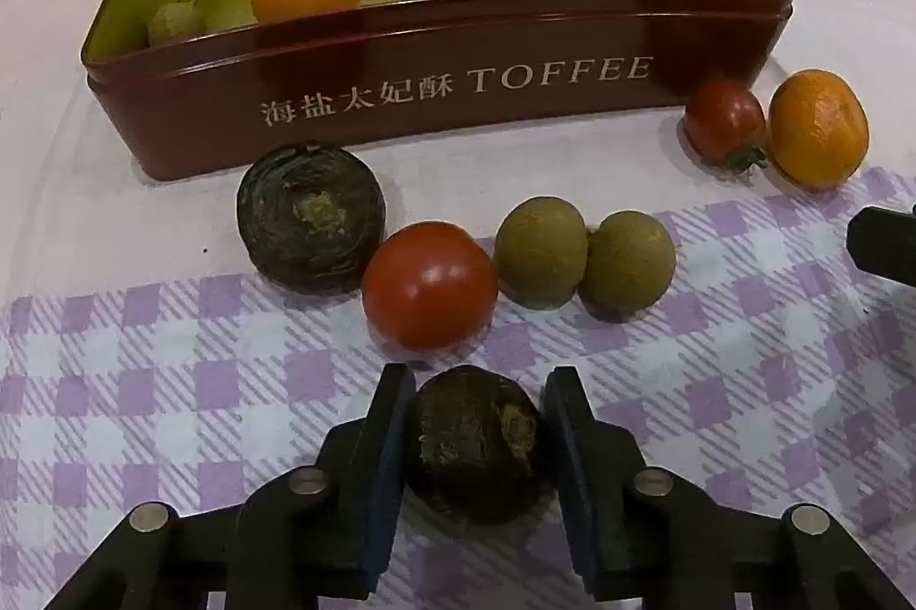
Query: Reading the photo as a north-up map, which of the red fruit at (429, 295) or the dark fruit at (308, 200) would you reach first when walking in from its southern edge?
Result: the red fruit
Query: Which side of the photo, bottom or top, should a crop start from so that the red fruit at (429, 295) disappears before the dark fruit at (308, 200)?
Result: bottom
